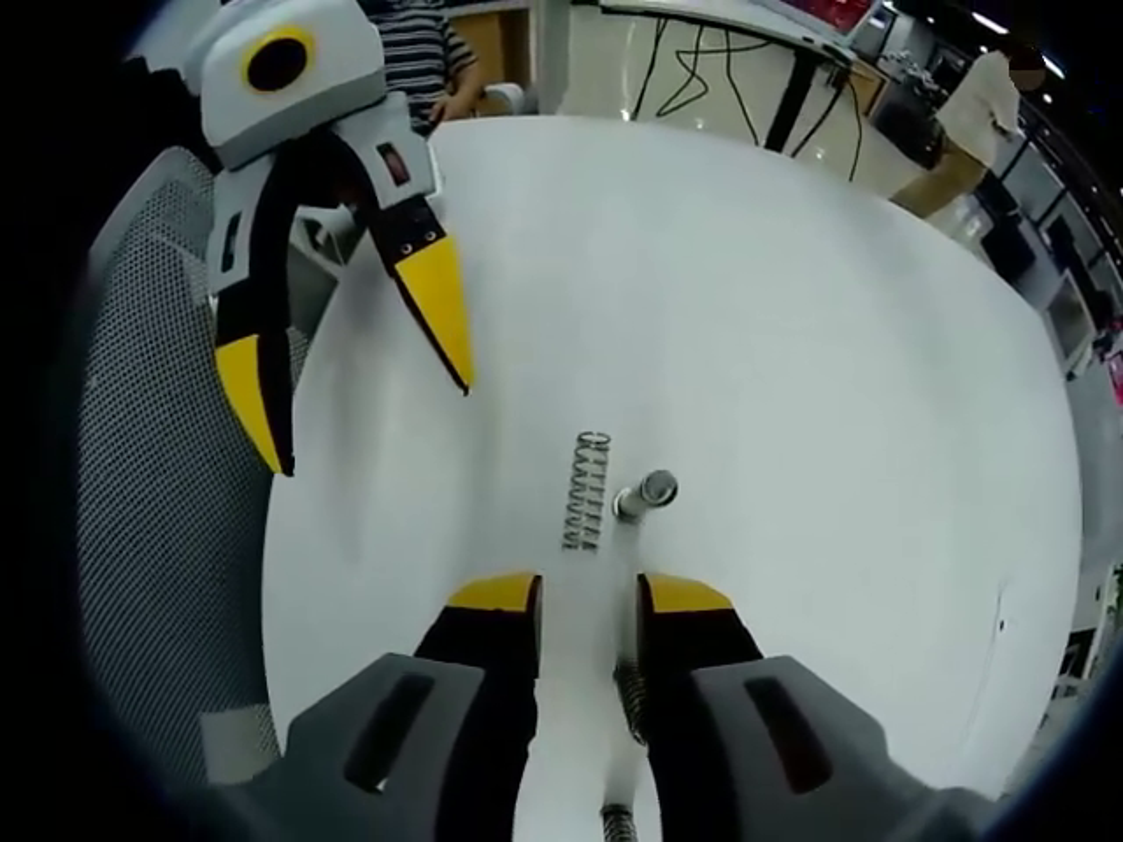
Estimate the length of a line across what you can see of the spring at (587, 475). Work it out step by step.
True size ~ 5.6 cm
Edges: (579, 550), (593, 432)
Size in pixels = sqrt((593 - 579)**2 + (550 - 432)**2) = 119 px
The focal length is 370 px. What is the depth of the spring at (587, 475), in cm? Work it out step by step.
Distance = focal length * true size / size in pixels = 370 * 5.6 / 119 = 17.4 cm
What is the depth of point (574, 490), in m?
0.17
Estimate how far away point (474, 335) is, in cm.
19.5
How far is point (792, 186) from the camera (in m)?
0.26
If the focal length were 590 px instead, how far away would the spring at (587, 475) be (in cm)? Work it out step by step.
Distance = focal length * true size / size in pixels = 590 * 5.6 / 119 = 27.8 cm
